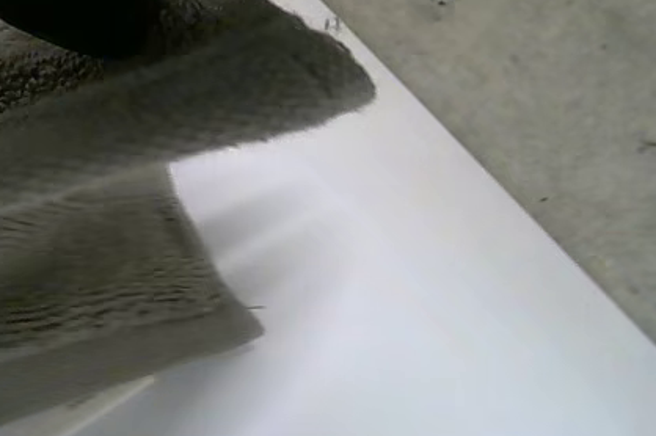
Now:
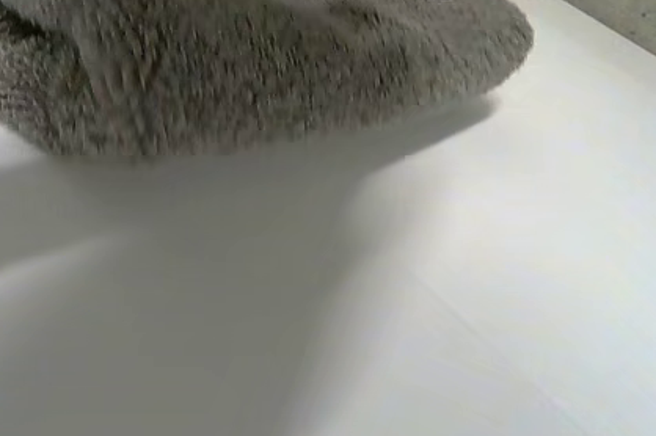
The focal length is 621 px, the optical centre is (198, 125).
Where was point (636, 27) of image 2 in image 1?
[391, 53]
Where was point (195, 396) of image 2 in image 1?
out of view
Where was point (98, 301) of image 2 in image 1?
out of view
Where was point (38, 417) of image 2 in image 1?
out of view
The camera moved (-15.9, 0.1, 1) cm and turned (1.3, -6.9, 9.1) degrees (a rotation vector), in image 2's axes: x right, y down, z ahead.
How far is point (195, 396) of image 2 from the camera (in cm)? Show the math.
Same point in image 1: out of view, so can't triangulate
Depth by eye ≈ 21.4 cm
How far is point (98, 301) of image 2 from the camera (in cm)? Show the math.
Same point in image 1: out of view, so can't triangulate
Depth by eye ≈ 22.6 cm
